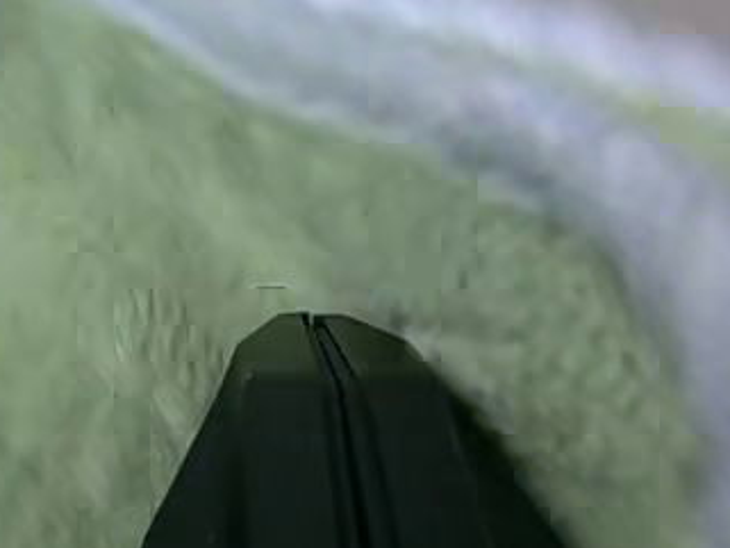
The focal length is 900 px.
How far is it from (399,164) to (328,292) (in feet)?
0.053

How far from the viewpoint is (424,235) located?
92 millimetres

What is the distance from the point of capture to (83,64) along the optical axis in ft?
0.380

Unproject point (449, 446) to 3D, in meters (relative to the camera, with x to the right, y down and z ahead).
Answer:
(0.006, 0.013, 0.071)

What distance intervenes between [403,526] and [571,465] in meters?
0.019

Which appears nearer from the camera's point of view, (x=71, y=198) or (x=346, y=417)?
(x=346, y=417)

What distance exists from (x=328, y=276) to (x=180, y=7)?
4.7 cm

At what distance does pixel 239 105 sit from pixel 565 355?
0.050 m

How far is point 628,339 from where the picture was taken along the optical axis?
7.9 centimetres

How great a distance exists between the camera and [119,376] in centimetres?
9.2

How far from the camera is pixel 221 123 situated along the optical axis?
0.349 feet

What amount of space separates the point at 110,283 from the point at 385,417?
0.136 feet

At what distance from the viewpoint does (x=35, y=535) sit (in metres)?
0.085

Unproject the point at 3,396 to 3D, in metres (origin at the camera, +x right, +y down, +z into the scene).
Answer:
(-0.039, 0.014, 0.094)

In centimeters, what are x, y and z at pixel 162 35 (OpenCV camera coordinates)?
(-2.7, -3.2, 11.6)

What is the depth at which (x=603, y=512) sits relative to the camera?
76 mm

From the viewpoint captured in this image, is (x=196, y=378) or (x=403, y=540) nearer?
(x=403, y=540)

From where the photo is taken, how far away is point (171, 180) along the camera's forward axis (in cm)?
10.4

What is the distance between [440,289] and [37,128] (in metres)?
0.059

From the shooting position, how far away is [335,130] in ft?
0.336

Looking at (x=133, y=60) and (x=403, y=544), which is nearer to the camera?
(x=403, y=544)
